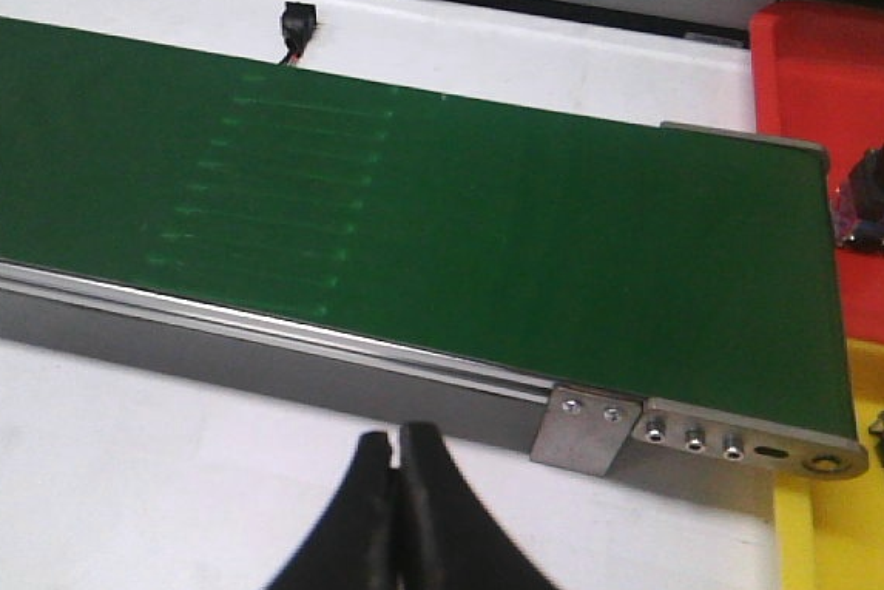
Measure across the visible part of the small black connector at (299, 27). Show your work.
Physical span ≈ 3.8 cm
Endpoints: (299, 3), (299, 57)
Span in the image = 57 − 3 = 54 px
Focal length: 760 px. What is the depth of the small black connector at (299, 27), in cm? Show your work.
Depth = focal length × physical span / span in the image = 760 × 3.8 / 54 = 53.5 cm
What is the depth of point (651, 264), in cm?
32.1
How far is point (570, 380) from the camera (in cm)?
29.0
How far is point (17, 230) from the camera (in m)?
0.329
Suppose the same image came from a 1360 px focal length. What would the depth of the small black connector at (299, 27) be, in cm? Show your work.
Depth = focal length × physical span / span in the image = 1360 × 3.8 / 54 = 95.7 cm
